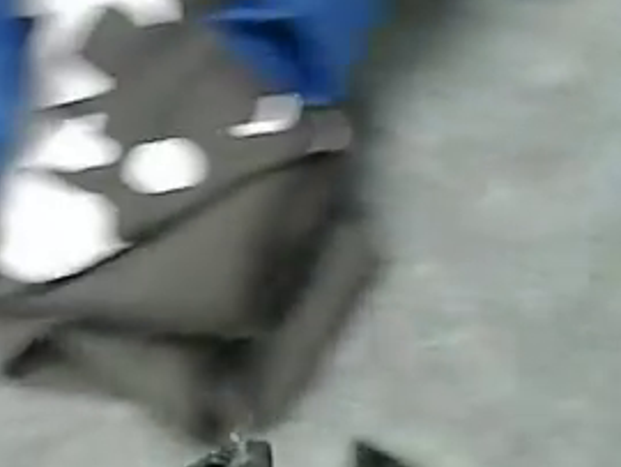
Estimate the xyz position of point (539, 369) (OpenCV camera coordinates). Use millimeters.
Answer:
(51, 31, 234)

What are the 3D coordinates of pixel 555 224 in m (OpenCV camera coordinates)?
(0.055, -0.002, 0.234)

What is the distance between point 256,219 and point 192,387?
0.04 m

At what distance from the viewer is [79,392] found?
245 millimetres

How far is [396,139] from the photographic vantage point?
9.36 inches

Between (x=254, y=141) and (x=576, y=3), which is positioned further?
(x=576, y=3)

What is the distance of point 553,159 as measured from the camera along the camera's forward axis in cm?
23.4

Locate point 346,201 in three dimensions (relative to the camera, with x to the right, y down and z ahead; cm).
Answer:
(0.8, -0.7, 23.2)

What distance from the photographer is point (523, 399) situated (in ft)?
0.77

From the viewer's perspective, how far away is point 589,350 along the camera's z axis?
0.23 metres

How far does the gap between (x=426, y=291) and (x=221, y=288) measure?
51 millimetres

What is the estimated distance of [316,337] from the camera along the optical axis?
23.3cm

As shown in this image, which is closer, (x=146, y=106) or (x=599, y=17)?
(x=146, y=106)

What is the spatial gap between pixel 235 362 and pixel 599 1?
0.371 feet

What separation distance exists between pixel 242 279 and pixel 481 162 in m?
0.06

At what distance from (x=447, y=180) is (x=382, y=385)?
4.9cm

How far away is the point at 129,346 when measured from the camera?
227 mm

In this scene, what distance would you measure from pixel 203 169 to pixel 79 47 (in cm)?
3.4

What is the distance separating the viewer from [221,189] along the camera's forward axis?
208 millimetres

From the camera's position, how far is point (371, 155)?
0.782ft
